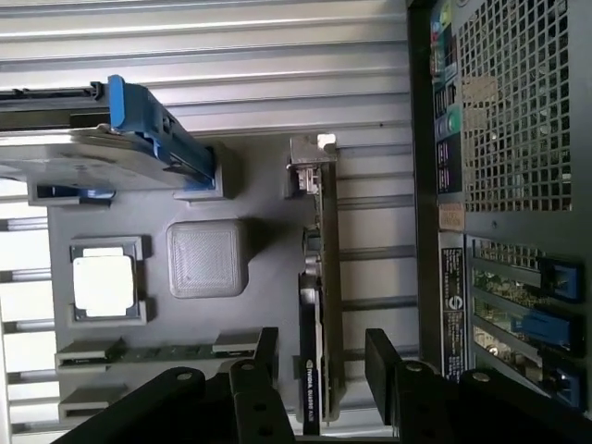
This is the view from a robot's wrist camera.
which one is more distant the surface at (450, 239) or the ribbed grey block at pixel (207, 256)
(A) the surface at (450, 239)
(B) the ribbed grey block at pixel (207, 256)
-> A
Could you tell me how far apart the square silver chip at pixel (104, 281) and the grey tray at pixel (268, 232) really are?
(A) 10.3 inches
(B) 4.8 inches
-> B
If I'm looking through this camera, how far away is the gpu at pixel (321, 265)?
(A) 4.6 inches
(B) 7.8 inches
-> B
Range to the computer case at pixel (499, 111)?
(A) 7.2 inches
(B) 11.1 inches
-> A
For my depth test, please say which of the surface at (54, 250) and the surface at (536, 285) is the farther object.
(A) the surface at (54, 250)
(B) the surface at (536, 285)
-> A
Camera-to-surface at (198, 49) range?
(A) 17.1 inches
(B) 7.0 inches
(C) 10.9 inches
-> C
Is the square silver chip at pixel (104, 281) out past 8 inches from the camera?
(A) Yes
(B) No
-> A
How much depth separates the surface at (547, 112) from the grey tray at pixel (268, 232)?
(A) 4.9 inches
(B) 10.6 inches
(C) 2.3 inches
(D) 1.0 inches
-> A
